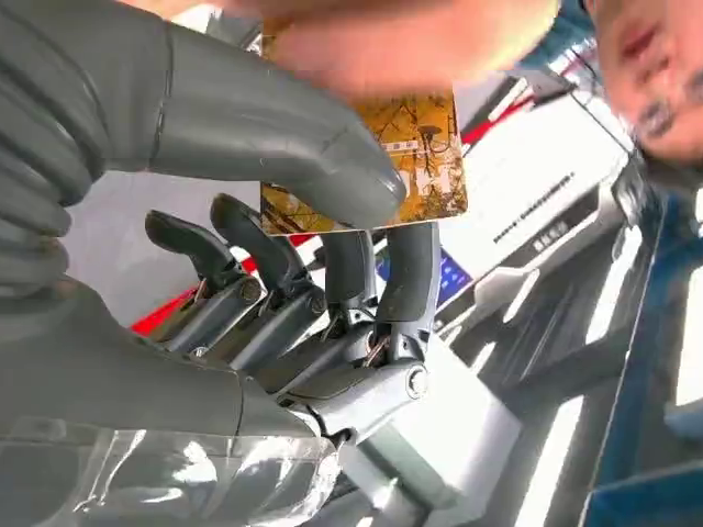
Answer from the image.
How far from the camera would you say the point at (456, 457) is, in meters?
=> About 3.323 m
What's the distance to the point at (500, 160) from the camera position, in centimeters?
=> About 643.0 cm
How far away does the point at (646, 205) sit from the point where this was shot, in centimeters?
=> About 434.0 cm
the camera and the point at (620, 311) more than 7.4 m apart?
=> No
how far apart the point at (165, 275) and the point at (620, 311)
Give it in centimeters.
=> About 338.8 cm
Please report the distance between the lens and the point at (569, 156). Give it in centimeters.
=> About 598.7 cm
